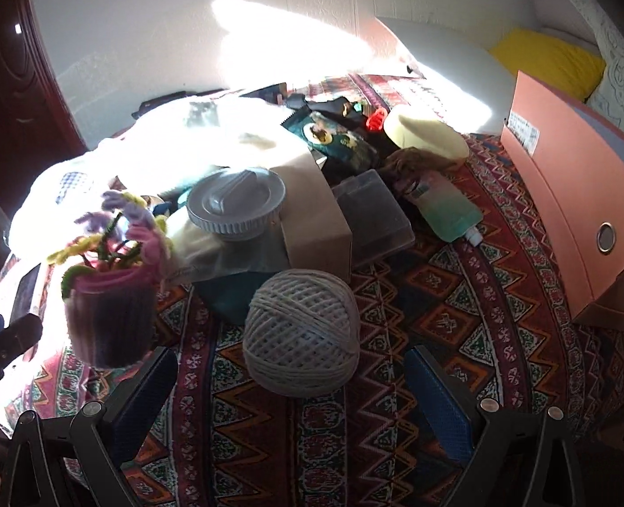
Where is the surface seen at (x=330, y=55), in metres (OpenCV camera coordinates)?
(0.071, -0.606, 0.677)

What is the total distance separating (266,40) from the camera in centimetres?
62.4

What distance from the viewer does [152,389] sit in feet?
0.268

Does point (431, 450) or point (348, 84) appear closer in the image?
point (431, 450)

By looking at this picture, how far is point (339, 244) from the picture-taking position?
0.539 ft

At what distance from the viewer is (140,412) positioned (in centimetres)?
7.0

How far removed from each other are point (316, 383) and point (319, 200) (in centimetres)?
11.3

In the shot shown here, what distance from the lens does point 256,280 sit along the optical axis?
0.542ft

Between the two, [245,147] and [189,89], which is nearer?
[245,147]

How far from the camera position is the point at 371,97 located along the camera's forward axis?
472mm

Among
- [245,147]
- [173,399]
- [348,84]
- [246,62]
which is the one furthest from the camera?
[246,62]

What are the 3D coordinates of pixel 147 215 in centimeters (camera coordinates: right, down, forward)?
(-10.6, -2.7, 15.4)

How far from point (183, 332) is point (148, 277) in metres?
0.057

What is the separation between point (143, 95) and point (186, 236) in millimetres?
872

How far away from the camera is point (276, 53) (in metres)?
0.661

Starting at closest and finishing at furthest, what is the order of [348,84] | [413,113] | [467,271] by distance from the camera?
[467,271]
[413,113]
[348,84]

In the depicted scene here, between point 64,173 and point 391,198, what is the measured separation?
0.384 metres

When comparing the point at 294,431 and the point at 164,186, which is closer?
the point at 294,431

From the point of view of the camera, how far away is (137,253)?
0.481 feet

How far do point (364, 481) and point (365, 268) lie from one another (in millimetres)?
151

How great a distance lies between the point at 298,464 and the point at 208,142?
0.267m

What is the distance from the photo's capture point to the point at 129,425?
6.0 cm

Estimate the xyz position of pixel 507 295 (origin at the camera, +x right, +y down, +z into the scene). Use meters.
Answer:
(0.160, 0.031, 0.180)
